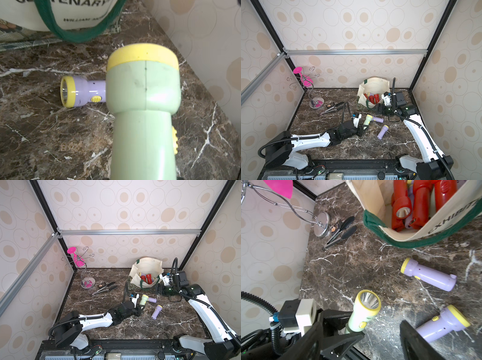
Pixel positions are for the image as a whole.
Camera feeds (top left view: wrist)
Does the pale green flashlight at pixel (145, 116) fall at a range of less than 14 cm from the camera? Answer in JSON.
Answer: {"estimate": true}
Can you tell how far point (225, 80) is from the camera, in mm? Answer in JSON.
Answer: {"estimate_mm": 508}
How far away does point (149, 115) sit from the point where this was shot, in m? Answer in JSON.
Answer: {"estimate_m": 0.075}
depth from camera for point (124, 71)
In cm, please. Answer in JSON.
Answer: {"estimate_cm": 8.1}
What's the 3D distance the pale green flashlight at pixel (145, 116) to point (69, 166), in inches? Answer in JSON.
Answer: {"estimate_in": 7.5}
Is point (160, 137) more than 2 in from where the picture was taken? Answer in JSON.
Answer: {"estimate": true}
